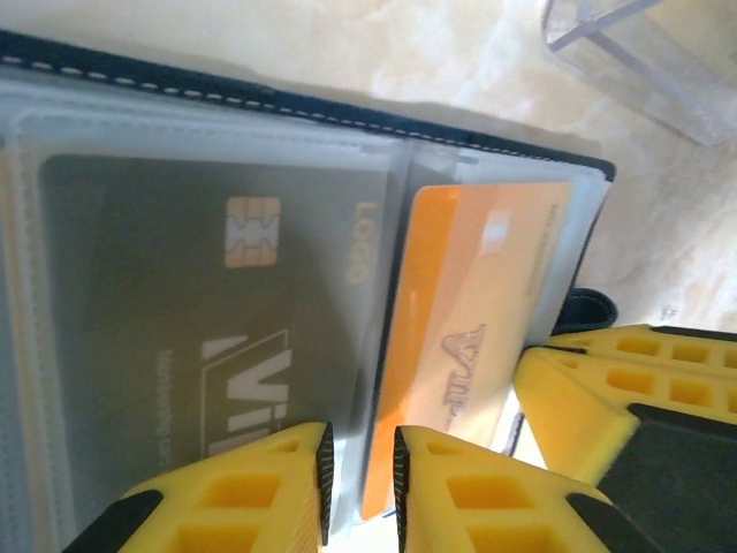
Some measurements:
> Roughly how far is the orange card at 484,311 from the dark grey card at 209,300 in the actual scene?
Approx. 6.6 cm
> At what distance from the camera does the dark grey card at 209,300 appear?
Approx. 7.1 cm
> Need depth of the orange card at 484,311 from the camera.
Approx. 10.9 cm
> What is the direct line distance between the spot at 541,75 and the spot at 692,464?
Approx. 9.2 cm
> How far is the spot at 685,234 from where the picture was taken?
Approx. 18.2 cm
